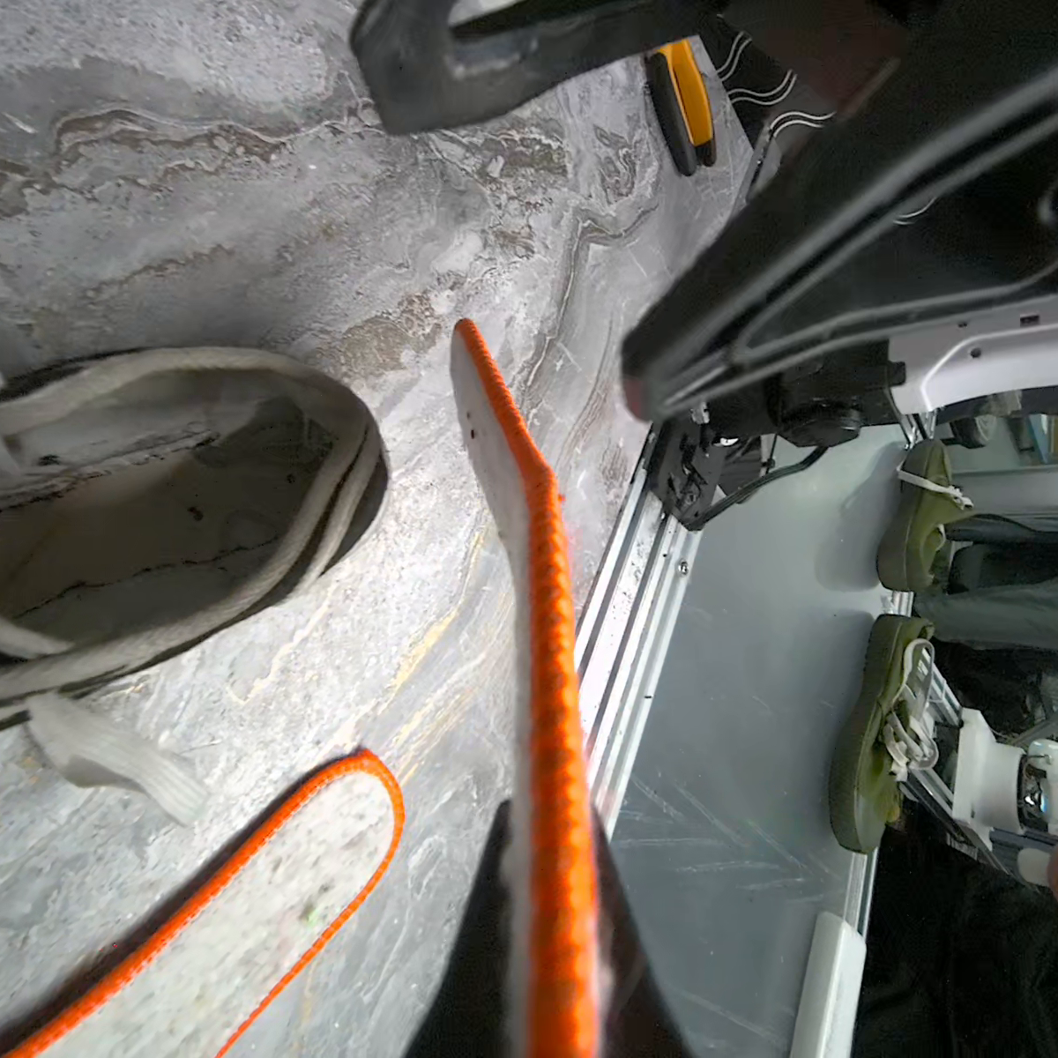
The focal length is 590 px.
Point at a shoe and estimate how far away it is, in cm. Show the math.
Location: (865, 799)
Edge pixels: (854, 850), (895, 614)
Apparent span = √((895 − 854)² + (850 − 614)²) = 240 px
Actual span ≈ 24.7 cm
Depth = focal length × actual span ÷ apparent span = 590 × 24.7 ÷ 240 = 60.7 cm
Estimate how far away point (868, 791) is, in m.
0.592
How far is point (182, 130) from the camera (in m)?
0.230
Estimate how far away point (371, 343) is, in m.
0.282
